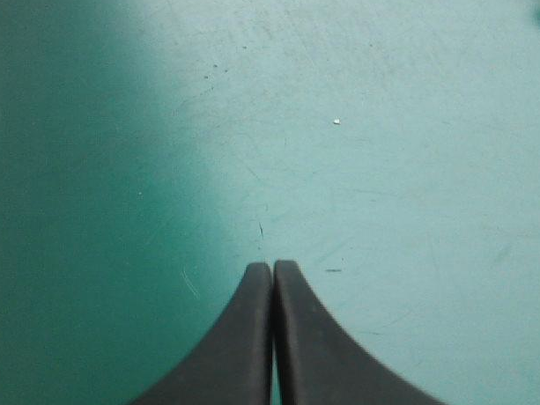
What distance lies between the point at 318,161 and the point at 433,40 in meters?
0.14

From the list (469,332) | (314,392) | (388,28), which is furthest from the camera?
(388,28)

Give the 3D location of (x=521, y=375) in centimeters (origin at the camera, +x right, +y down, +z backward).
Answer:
(12.7, 8.8, -22.9)

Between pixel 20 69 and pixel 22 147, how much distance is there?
0.08 metres

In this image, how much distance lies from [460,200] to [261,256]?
0.13m

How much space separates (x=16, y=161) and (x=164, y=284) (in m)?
0.14

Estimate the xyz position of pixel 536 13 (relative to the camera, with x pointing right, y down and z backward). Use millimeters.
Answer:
(209, -149, -339)

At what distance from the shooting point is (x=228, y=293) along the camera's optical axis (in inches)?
10.06

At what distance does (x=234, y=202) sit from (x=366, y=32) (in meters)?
0.18

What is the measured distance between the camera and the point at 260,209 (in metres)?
0.28

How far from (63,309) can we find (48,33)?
0.24 m

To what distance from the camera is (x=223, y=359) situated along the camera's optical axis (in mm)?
74

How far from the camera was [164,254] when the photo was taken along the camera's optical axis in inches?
10.56

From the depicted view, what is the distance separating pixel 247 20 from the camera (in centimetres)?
35.5

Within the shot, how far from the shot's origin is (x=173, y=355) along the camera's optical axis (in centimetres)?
24.2

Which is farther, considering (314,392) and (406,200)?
(406,200)

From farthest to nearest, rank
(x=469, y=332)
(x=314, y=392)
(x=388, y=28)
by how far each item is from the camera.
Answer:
(x=388, y=28) > (x=469, y=332) > (x=314, y=392)

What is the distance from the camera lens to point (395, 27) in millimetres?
342

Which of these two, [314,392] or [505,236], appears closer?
[314,392]

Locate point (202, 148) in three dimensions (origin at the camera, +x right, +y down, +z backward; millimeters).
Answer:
(-47, -38, -301)

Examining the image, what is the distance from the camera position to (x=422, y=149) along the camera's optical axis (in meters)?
0.29

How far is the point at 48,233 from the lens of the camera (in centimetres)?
27.9
